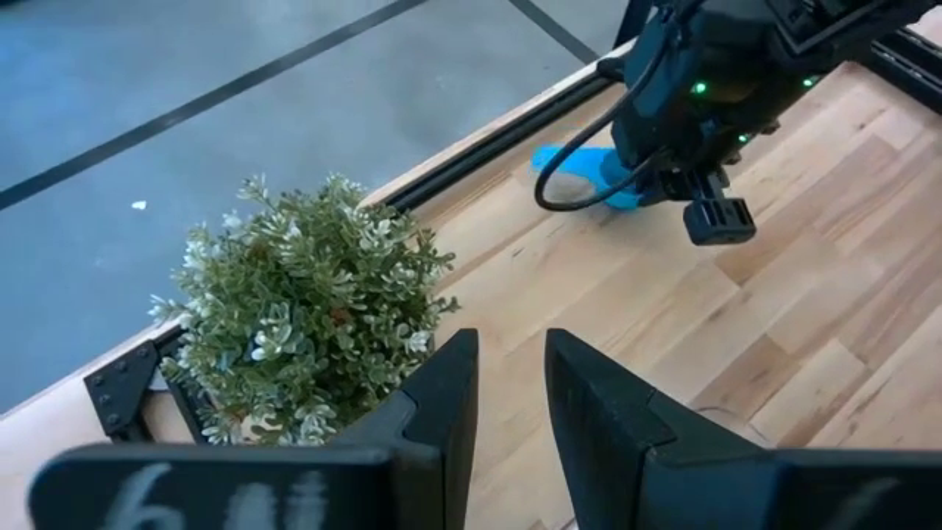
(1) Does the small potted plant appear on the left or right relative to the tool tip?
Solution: left
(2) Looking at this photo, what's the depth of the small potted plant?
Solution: approx. 0.243 m
